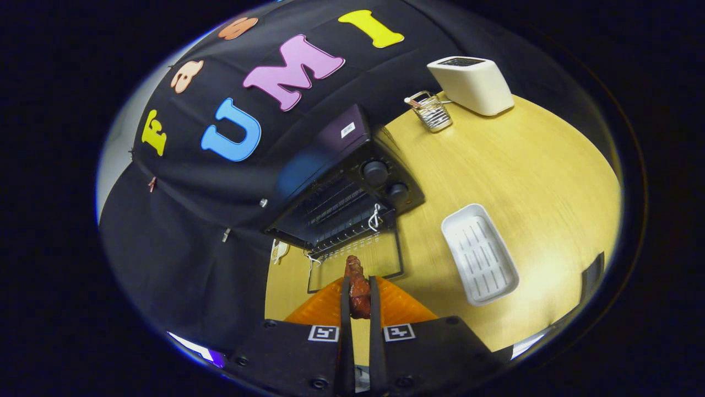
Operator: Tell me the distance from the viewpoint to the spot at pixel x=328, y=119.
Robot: 65.3 cm.
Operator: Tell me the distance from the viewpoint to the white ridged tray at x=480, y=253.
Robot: 20.3 cm.
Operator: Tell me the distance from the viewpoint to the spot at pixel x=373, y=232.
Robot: 37.7 cm.
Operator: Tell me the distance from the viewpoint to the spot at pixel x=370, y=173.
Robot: 23.9 cm.
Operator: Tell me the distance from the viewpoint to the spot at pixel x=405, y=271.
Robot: 28.4 cm.
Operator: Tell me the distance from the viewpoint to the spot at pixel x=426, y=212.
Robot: 32.2 cm.
